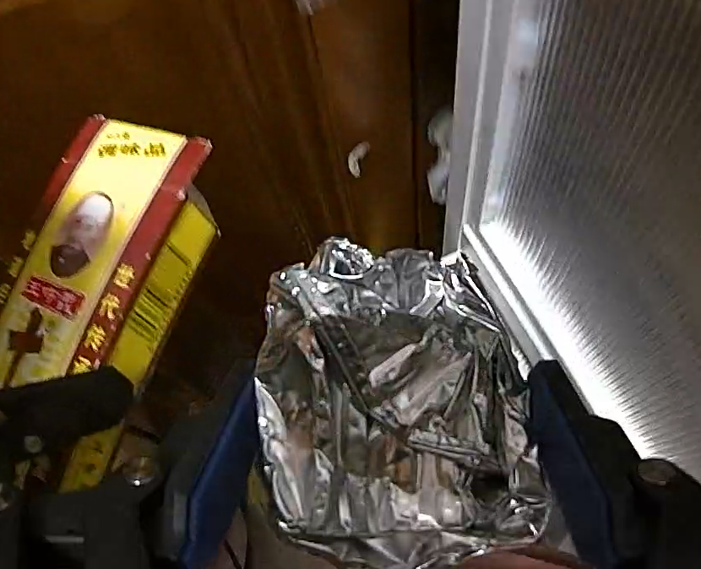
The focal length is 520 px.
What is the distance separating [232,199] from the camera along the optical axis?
31.2 cm

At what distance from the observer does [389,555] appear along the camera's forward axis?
90 mm

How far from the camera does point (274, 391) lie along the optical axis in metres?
0.101

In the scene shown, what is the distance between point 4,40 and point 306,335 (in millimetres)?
179

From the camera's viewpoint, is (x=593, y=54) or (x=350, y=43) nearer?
(x=593, y=54)

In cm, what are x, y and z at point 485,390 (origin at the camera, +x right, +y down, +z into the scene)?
(2.7, 2.2, 10.2)

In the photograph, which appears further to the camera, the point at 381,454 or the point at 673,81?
the point at 673,81

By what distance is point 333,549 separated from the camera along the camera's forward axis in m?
0.091

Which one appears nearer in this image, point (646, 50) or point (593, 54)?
point (646, 50)

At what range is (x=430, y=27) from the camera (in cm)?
24.9

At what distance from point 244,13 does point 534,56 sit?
0.126 m

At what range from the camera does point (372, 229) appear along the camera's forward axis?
40.5 centimetres

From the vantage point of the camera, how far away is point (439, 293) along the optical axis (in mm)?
111

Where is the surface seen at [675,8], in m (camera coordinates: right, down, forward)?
(0.083, -0.070, 0.100)

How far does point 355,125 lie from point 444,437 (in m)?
0.234

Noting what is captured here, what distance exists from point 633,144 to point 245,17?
169mm

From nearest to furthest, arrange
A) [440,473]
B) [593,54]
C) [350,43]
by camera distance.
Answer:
[440,473]
[593,54]
[350,43]

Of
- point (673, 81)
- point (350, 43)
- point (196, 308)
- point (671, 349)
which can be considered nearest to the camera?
point (673, 81)

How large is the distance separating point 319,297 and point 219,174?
0.202 m

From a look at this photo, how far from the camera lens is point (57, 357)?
5.23 inches

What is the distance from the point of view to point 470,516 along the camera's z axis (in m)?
0.091

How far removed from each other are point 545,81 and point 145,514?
0.621 ft

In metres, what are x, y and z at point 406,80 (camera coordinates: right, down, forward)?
(0.031, -0.116, 0.278)
